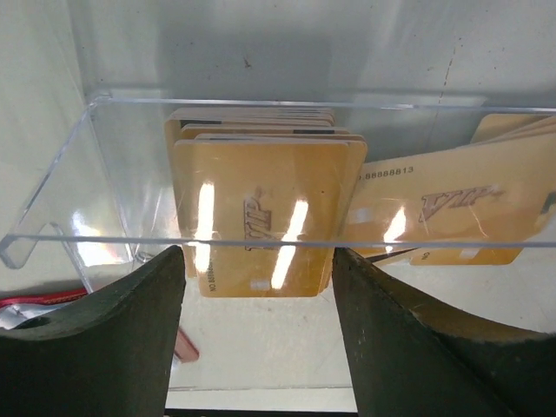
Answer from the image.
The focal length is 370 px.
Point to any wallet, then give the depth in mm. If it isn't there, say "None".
None
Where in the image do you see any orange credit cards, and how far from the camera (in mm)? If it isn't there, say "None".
261,213, 130mm
